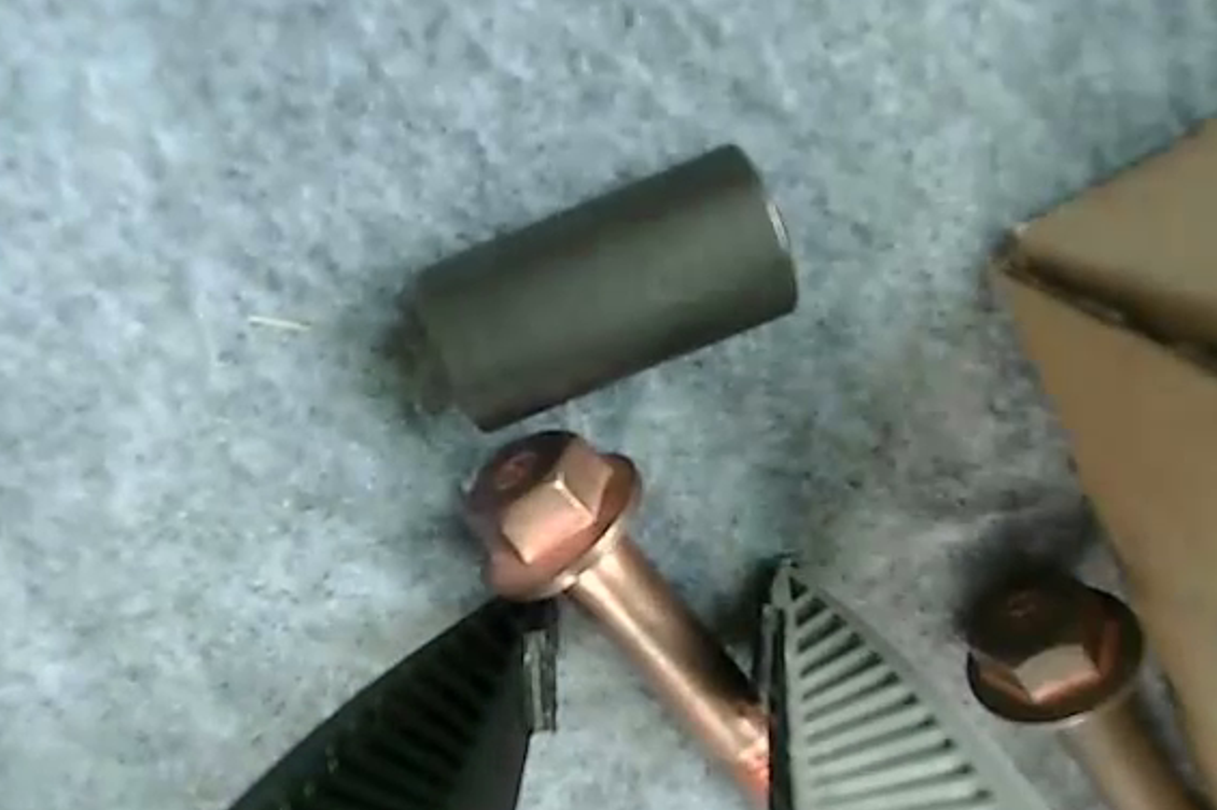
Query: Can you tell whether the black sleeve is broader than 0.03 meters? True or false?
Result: False.
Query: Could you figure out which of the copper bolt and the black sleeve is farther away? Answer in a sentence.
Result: The farther one is the copper bolt.
